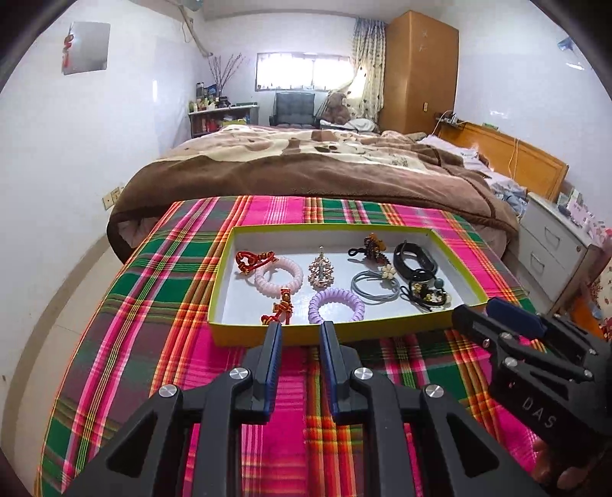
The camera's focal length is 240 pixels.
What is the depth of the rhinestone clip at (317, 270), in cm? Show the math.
Actual size ≈ 3.0 cm
Edges: (308, 275), (331, 263)
Apparent size = √((331 - 308)² + (275 - 263)²) = 26 px
Depth = focal length · actual size / apparent size = 240 · 3.0 / 26 = 27.7 cm
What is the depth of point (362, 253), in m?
0.300
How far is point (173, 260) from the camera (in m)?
0.273
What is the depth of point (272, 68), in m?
2.077
